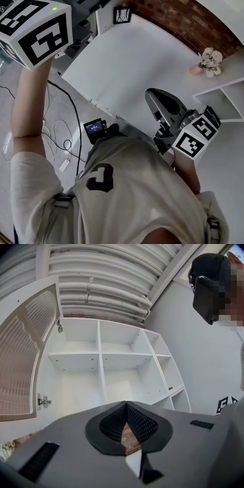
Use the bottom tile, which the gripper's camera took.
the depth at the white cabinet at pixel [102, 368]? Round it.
Approximately 34 cm.

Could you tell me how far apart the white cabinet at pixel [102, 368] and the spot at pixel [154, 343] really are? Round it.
Approximately 77 cm.

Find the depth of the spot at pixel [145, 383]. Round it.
Approximately 62 cm.

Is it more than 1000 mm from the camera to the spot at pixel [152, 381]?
No.

